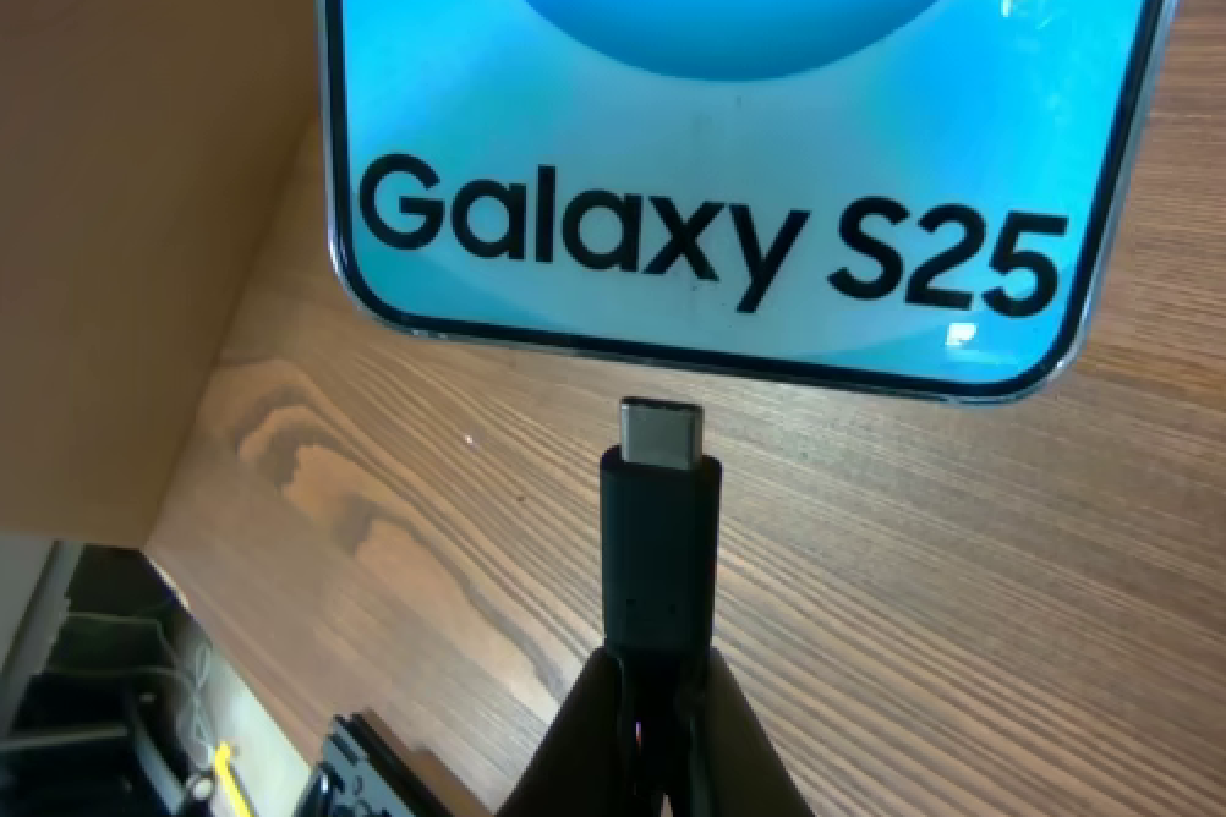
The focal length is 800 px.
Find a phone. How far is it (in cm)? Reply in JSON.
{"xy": [723, 162], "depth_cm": 6.7}
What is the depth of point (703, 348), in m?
0.073
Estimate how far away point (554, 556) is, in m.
0.466
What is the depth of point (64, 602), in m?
2.394
